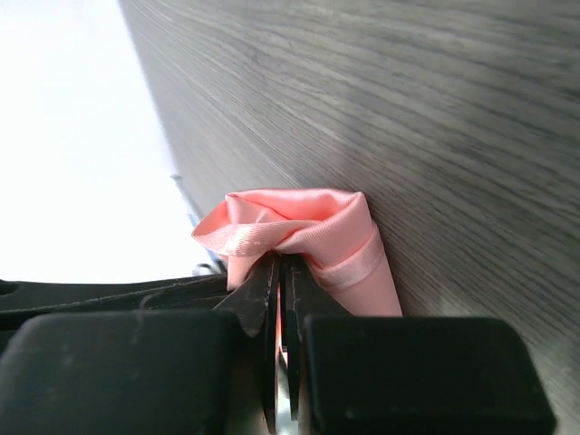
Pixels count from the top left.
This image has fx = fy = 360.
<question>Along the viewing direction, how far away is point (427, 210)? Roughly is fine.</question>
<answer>4 in.</answer>
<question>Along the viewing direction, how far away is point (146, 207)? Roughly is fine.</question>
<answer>25 in.</answer>
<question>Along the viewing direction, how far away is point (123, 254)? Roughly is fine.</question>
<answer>26 in.</answer>
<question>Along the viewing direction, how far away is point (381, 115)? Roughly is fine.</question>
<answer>4 in.</answer>
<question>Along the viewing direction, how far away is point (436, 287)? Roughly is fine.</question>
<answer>4 in.</answer>
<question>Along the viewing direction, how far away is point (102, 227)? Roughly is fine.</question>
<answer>24 in.</answer>
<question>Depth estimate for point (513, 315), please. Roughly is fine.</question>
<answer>3 in.</answer>
